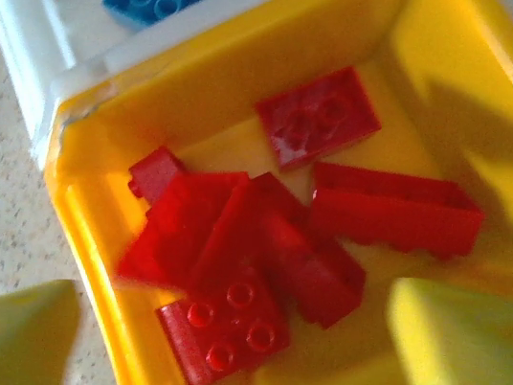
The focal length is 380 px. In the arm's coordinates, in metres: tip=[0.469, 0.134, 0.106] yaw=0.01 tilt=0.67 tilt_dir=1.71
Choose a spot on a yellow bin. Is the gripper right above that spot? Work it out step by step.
Yellow bin: at (424, 16)
Spot straight below the gripper: (248, 278)
Offset right in the picture ≈ 0.066 m
Offset up in the picture ≈ 0.091 m
Picture right, in the arm's axes = (cos(yaw), sin(yaw)) = (cos(0.01), sin(0.01)) = (1.000, 0.010)
Picture up, in the arm's axes = (-sin(yaw), cos(yaw)) = (-0.010, 1.000)
Move = offset right × picture right + offset up × picture up = 0.066 × (1.000, 0.010) + 0.091 × (-0.010, 1.000) = (0.065, 0.092) m
Target = tip + move = (0.469, 0.134) + (0.065, 0.092) = (0.534, 0.226) m
Distance to move = √(0.065² + 0.092²) = 0.113 m
Lined up (within 0.02 m)? 0.113 ≥ 0.02, so no
